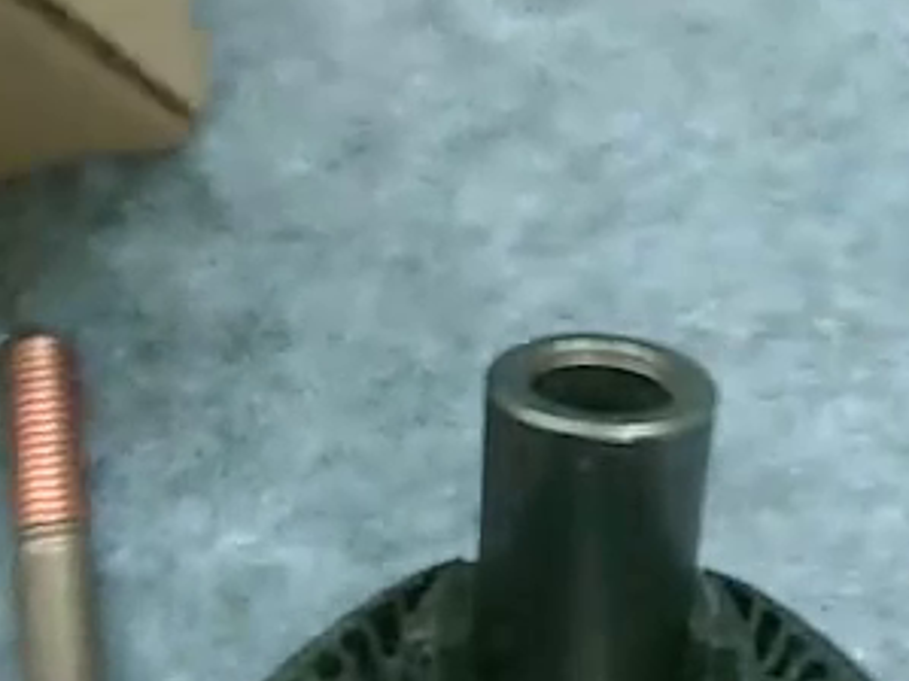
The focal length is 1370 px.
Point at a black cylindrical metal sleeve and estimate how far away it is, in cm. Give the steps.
Pixel: (597, 421)
Edge pixels: (477, 559), (699, 572)
Size in pixels = √((699 - 477)² + (572 - 559)²) = 222 px
Actual size ≈ 1.8 cm
Distance = focal length × actual size / size in pixels = 1370 × 1.8 / 222 = 11.1 cm
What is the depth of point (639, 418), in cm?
10.5
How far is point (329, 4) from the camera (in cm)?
19.3
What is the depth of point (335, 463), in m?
0.181
